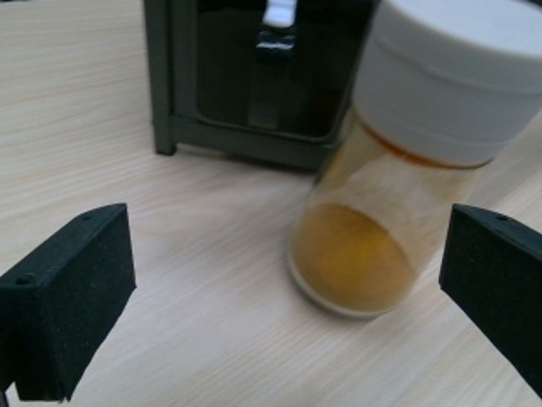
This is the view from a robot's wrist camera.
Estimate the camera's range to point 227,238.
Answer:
around 18.9 centimetres
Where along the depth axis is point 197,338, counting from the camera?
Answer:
around 15.0 centimetres
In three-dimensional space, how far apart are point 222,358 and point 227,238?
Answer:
around 6.2 centimetres
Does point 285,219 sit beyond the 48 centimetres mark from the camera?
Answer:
nope
